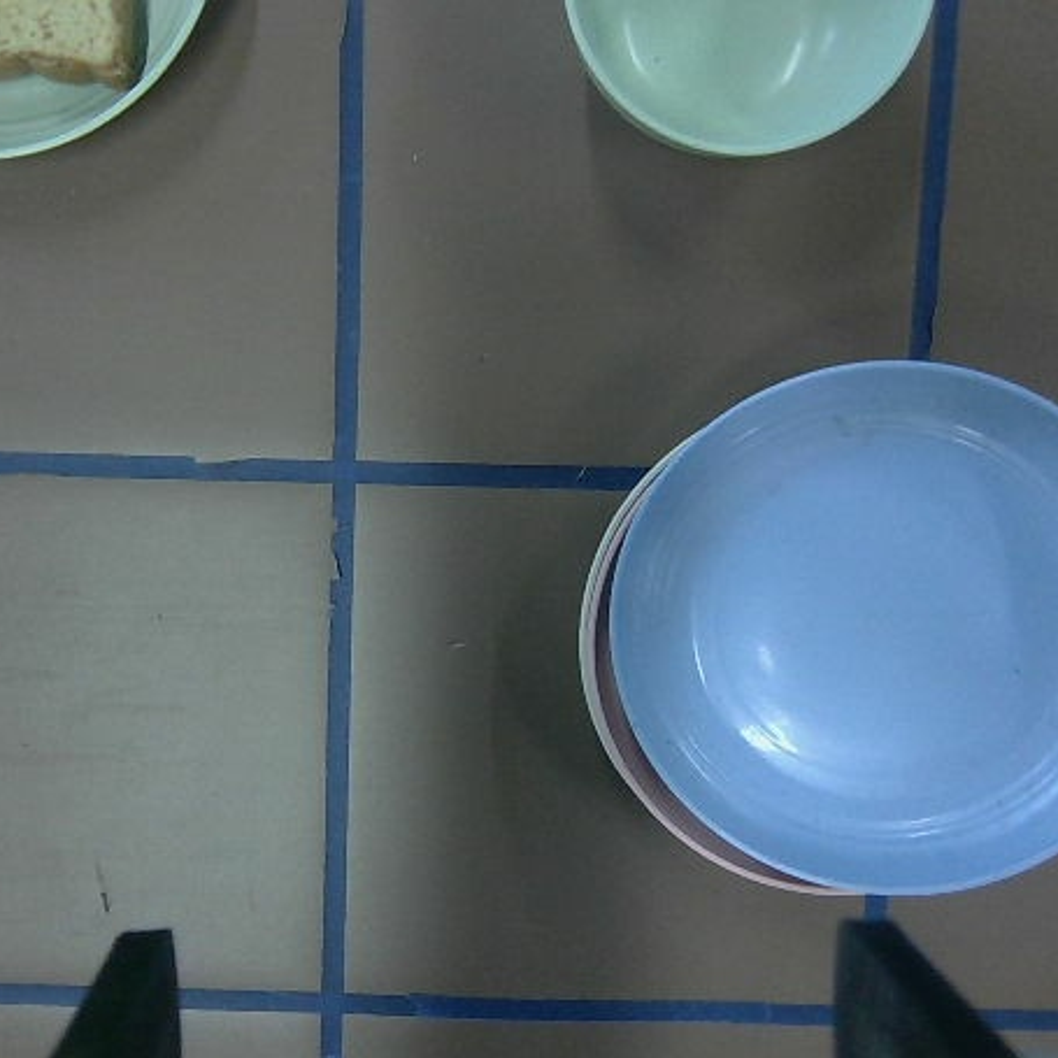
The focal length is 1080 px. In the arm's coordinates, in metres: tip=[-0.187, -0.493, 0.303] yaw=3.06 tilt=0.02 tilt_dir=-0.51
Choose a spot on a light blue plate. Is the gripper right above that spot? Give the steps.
Light blue plate: pixel (882, 598)
Where the gripper would land: (455, 622)
Gap right in the image ≈ 0.174 m
Gap up in the image ≈ 0.013 m
Image right, in the arm's axes = (cos(yaw), sin(yaw)) = (cos(3.06), sin(3.06)) = (-0.997, 0.082)
Image up, in the arm's axes = (-sin(yaw), cos(yaw)) = (-0.082, -0.997)
Move = gap right × image right + gap up × image up = 0.174 × (-0.997, 0.082) + 0.013 × (-0.082, -0.997) = (-0.175, 0.001) m
Target = tip + move = (-0.187, -0.493) + (-0.175, 0.001) = (-0.362, -0.492) m
Distance to move = √((-0.175)² + 0.001²) = 0.175 m
Lined up (within 0.02 m)? 0.175 ≥ 0.02, so no
